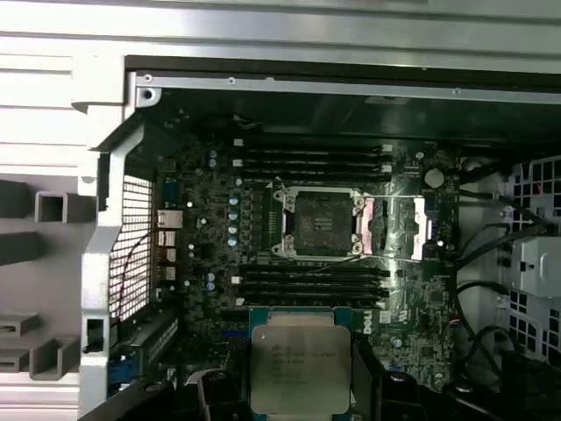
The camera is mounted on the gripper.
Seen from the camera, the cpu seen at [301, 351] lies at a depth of 0.15 m.
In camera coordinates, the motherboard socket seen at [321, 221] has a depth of 0.36 m.
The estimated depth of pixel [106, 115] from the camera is 0.21 m.
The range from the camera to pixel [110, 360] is 0.21 m.
